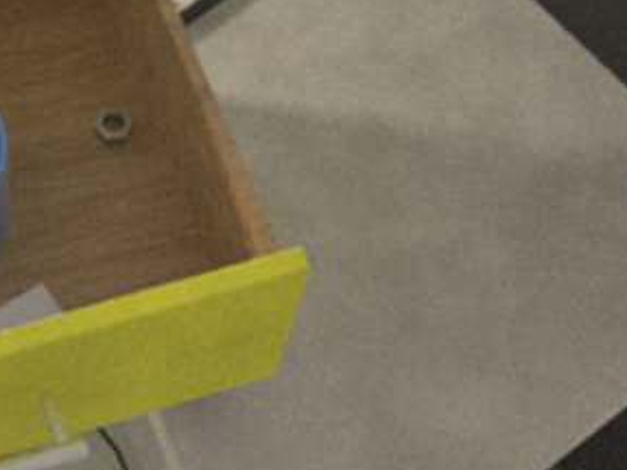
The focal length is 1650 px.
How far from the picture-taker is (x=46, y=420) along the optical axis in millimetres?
773

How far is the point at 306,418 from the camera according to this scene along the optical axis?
4.324ft

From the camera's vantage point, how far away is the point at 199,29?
148.2 centimetres

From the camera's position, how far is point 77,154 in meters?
0.917
